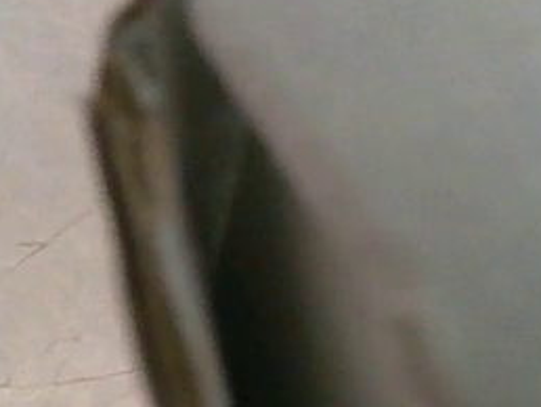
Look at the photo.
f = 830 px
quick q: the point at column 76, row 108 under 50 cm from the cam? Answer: Yes.
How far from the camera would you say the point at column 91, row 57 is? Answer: 24.5 cm.
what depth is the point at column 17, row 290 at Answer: 22.7 cm.
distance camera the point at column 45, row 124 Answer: 23.5 cm.
